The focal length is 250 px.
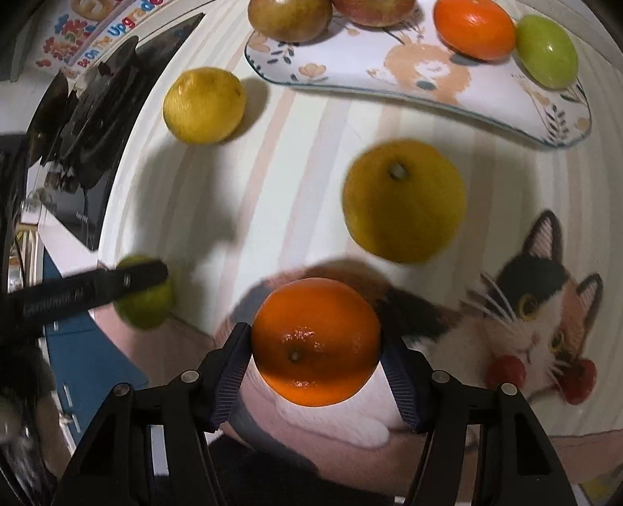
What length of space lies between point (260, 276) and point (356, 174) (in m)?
0.09

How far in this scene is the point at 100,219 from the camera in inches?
9.43

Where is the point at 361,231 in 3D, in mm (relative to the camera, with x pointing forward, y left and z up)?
(104, -21, 9)

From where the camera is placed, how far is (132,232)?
21.2cm

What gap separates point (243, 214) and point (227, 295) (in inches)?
2.27

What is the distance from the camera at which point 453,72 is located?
12.1 centimetres

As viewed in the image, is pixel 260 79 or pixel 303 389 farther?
pixel 260 79

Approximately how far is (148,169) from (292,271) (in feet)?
0.65

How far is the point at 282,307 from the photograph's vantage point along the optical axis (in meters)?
0.10

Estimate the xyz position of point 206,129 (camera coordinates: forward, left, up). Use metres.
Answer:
(0.144, 0.070, 0.084)

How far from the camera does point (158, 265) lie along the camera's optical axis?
14.7 cm

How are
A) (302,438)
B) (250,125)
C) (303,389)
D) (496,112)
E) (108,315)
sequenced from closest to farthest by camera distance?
(303,389) → (496,112) → (302,438) → (250,125) → (108,315)

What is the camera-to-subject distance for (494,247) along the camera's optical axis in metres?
0.12

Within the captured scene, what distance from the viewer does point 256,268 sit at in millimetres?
162

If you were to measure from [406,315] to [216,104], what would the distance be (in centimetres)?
17.5

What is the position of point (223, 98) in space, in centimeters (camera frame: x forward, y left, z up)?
(13.5, 5.8, 10.2)

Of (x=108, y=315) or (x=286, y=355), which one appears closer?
(x=286, y=355)

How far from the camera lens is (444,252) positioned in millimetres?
128

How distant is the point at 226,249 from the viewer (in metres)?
0.17

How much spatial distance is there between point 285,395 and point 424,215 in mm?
91

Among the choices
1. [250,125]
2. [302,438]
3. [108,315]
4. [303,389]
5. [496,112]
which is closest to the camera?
[303,389]

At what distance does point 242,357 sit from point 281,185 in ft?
0.36
